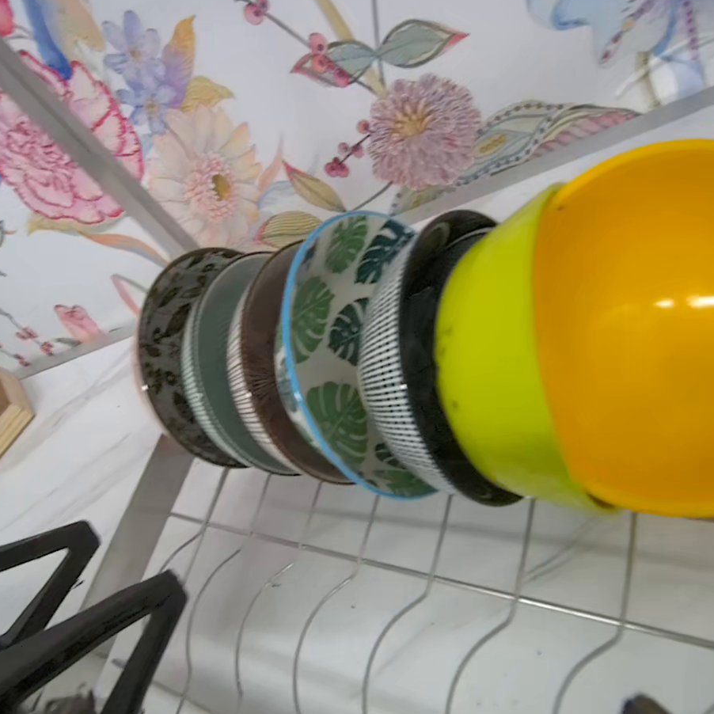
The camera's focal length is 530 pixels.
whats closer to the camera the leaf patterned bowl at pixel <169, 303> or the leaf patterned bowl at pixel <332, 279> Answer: The leaf patterned bowl at pixel <332, 279>
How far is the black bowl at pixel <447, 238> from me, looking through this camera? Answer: Approx. 19.0 centimetres
